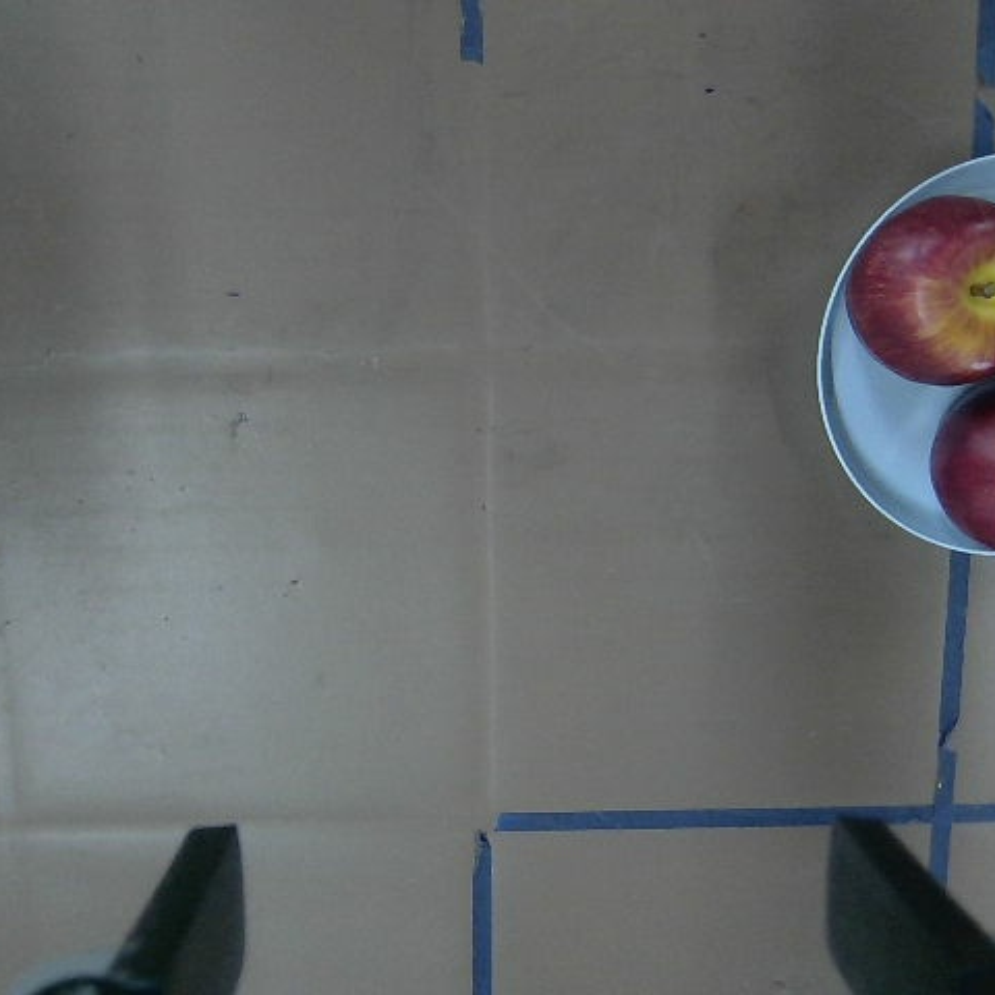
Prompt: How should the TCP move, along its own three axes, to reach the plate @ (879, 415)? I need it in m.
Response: 0.19 m to the right, 0.07 m up, 0.32 m forward

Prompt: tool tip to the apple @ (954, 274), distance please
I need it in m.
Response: approx. 0.33 m

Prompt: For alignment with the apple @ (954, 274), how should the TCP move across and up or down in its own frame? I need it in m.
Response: 0.19 m to the right, 0.12 m up

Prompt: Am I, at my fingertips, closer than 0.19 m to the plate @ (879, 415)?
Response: no

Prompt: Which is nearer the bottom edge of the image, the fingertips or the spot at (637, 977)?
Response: the spot at (637, 977)

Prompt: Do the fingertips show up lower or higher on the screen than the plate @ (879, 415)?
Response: lower

